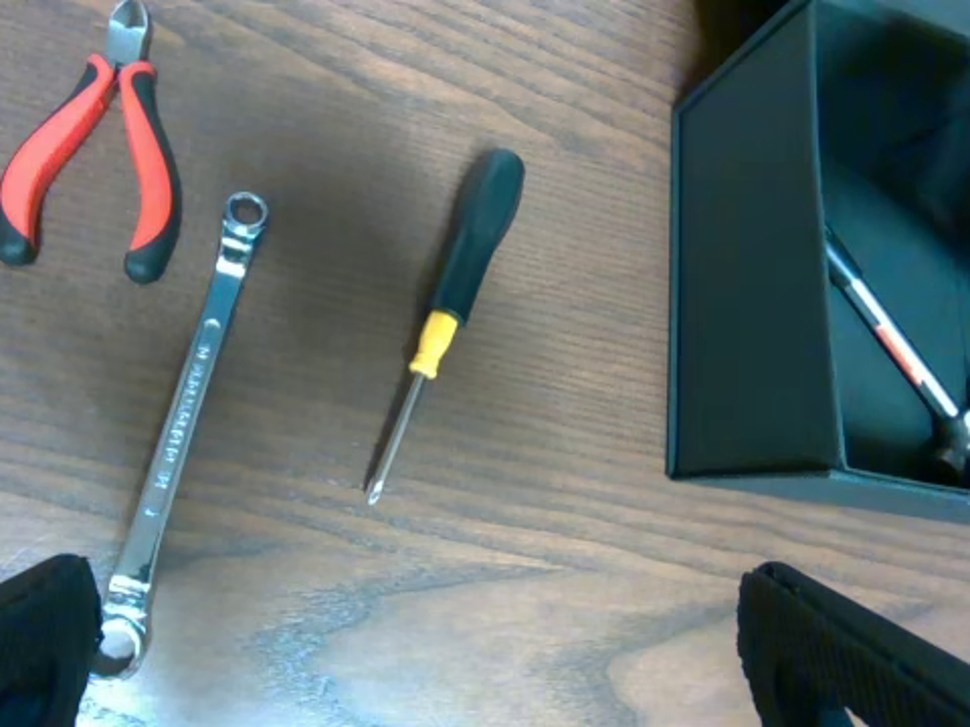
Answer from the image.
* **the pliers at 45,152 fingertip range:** 20.6cm.
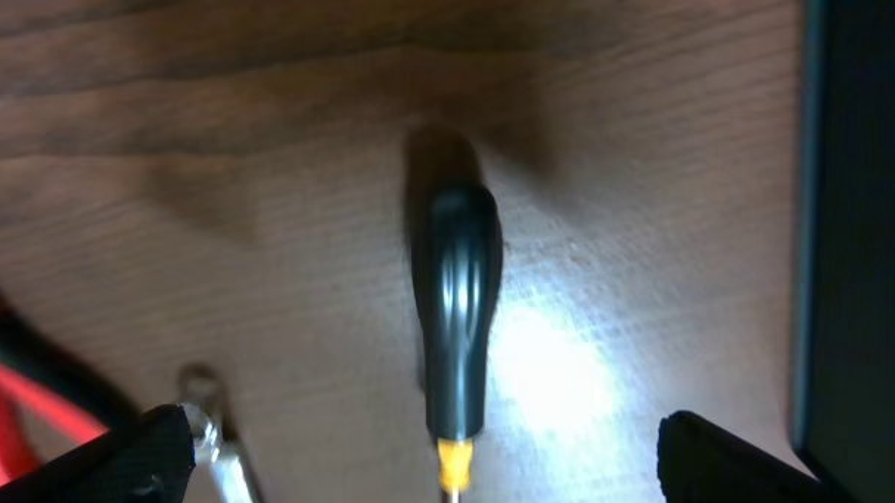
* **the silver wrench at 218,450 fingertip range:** 9.1cm.
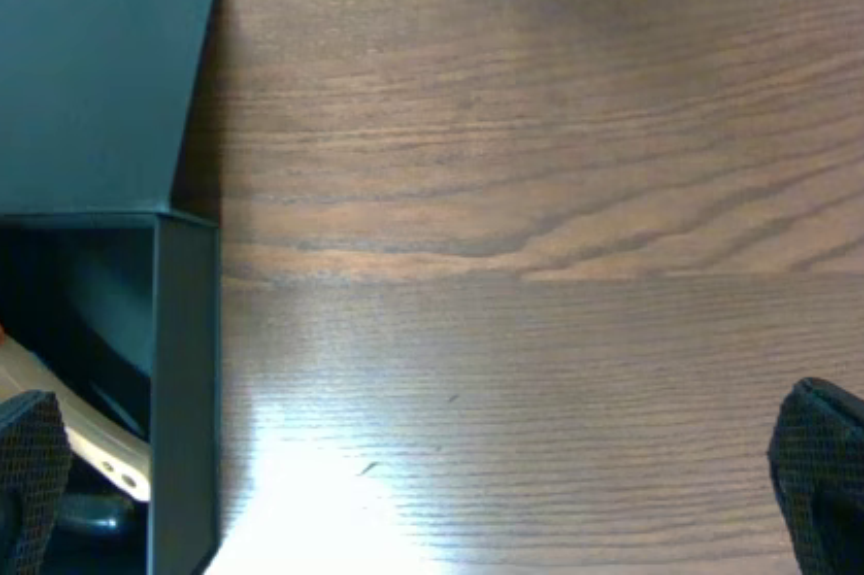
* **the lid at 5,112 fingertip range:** 32.4cm.
